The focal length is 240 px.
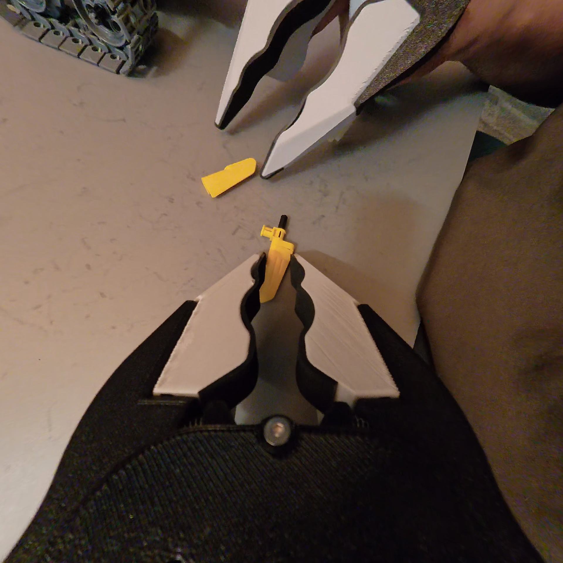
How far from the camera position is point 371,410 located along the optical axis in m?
0.06

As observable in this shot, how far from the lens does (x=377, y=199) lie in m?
0.18

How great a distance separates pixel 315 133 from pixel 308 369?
0.423 feet

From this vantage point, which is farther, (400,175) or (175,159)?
(400,175)

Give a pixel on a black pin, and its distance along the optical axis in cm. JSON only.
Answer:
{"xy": [283, 220], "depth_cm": 15.9}

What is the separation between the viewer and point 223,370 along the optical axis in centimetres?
6.9

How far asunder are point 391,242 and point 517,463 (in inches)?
5.26

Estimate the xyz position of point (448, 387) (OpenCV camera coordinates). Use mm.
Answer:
(93, 59, 131)

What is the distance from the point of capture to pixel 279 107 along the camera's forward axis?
0.19 meters

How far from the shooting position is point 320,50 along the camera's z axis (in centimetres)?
20.9

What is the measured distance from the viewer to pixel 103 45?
0.16 metres

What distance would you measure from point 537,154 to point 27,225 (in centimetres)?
32.8

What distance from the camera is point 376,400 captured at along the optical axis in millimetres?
62

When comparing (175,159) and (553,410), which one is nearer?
(553,410)

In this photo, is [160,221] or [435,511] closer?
[435,511]

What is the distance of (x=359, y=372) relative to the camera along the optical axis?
0.07 m

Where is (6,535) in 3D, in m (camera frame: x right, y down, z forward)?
(-0.117, 0.108, 0.101)

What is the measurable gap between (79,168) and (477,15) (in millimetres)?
262
